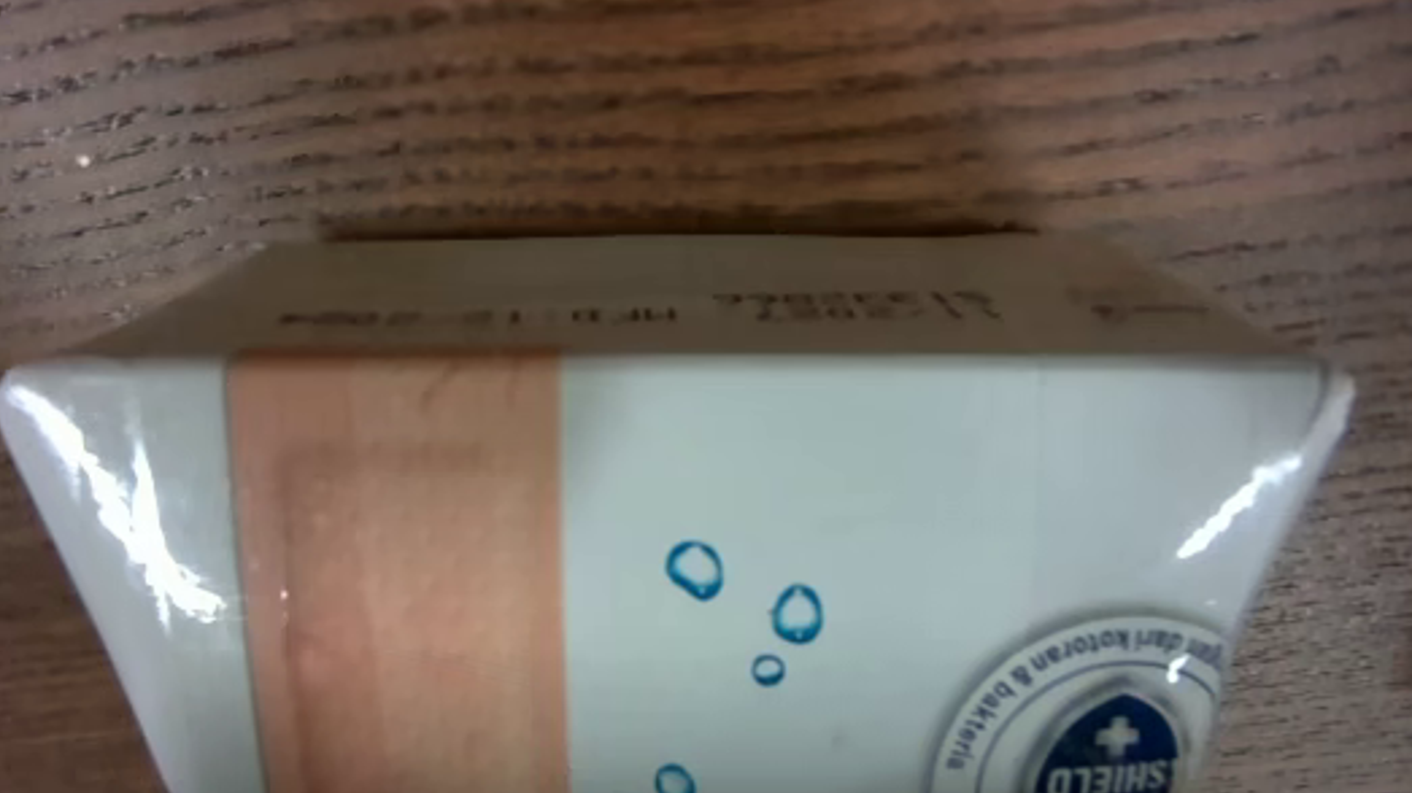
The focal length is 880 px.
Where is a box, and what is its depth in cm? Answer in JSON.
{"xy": [668, 570], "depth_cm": 5.2}
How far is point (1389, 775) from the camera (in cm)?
11.4
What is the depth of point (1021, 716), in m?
0.055
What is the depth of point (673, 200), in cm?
8.5
